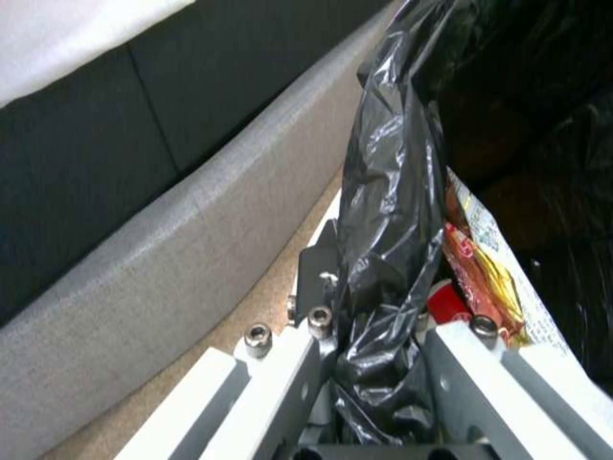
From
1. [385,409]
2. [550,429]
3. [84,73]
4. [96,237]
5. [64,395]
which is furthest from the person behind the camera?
[64,395]

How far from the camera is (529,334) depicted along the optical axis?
17.9 centimetres

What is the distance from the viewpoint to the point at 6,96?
0.724ft

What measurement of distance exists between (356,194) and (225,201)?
29.8 cm

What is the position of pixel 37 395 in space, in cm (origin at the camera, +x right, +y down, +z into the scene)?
(-30.1, 13.6, 34.4)

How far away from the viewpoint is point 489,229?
190mm

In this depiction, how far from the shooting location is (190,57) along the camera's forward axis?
0.328 m

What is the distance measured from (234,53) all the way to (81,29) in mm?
161

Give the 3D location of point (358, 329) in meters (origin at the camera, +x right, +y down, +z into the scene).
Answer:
(0.017, 0.023, 0.102)

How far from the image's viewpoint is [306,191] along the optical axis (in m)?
0.537

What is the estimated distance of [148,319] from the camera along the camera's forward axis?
0.385m

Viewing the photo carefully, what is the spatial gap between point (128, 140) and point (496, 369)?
1.108 ft

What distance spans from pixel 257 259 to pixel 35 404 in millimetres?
292

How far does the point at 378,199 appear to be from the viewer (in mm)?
104

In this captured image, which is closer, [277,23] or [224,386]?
[224,386]

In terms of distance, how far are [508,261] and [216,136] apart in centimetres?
32.5

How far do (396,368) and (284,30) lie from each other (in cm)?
39.5

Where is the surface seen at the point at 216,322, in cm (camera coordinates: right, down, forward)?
(-13.5, 10.1, 47.0)

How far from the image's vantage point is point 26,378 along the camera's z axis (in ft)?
1.066

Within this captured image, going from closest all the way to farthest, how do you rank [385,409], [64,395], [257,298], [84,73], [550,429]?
[550,429], [385,409], [84,73], [64,395], [257,298]

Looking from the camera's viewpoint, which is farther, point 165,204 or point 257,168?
point 257,168

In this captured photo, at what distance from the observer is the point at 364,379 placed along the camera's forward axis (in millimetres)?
98

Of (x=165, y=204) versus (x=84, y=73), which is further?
(x=165, y=204)
